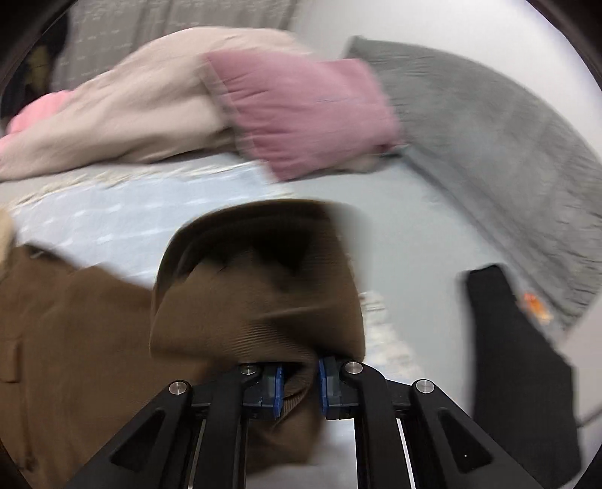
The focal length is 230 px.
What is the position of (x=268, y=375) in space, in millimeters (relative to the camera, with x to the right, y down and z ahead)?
(-13, 42, 79)

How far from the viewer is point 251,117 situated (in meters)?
0.409

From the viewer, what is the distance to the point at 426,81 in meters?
0.661

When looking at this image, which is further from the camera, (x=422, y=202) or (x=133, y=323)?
(x=422, y=202)

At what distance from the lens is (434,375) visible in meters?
0.240

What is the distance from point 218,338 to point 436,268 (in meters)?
0.437

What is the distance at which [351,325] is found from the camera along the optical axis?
0.300ft

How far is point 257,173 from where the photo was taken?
1.416ft

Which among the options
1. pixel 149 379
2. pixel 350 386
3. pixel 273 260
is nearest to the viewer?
pixel 350 386

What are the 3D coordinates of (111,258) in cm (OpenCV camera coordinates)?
(-24.2, -0.5, 22.2)

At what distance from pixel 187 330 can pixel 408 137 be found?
3.310 feet

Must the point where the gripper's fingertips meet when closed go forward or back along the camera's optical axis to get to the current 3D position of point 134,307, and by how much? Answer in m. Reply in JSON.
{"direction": "forward", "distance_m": 0.056}

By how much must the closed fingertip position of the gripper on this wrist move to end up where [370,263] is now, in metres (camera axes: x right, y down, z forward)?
(0.105, -0.035, 0.225)

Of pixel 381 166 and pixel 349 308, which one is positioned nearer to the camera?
pixel 349 308

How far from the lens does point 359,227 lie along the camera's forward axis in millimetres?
420

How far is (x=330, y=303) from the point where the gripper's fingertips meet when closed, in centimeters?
4.7

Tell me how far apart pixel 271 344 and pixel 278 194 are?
37.3 cm

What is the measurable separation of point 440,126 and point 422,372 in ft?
2.898

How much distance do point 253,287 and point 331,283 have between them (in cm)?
3.1

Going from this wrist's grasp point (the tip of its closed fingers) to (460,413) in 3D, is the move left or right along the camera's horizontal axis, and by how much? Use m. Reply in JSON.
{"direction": "right", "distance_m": 0.046}

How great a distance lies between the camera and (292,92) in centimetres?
42.0

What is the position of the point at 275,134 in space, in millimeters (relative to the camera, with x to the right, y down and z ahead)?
(-55, -264, 427)

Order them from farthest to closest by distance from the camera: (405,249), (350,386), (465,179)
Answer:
1. (465,179)
2. (405,249)
3. (350,386)

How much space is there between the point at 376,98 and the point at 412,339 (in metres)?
0.731

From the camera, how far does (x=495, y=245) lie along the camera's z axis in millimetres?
584

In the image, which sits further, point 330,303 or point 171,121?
point 171,121

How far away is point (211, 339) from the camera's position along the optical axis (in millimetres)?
85
